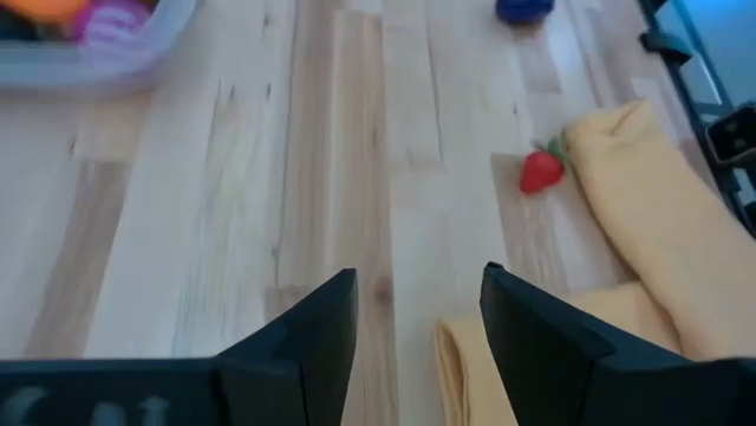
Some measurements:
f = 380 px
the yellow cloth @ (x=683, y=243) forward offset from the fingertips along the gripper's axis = 177 millimetres
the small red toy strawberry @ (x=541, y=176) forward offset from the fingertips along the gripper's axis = 193 millimetres
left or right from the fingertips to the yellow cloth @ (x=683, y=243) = right
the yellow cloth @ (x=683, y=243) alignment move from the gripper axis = 226 millimetres right, 65 millimetres down
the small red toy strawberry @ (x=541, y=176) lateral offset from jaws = 113 millimetres right
